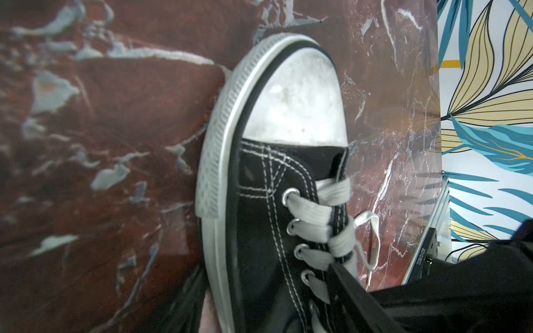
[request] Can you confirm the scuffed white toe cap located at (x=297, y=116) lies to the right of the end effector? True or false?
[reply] True.
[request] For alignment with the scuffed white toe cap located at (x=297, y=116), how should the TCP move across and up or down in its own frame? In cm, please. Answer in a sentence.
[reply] The in-plane displacement from the gripper axis to the scuffed white toe cap located at (x=297, y=116) amounts to 1.5 centimeters right and 6.8 centimeters up.
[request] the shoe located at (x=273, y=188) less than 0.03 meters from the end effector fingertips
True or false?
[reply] False.
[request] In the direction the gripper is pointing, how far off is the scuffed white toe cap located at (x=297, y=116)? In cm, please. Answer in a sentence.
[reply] Depth-wise, along the approach, the scuffed white toe cap located at (x=297, y=116) lies in front of the fingers by 2.6 centimeters.
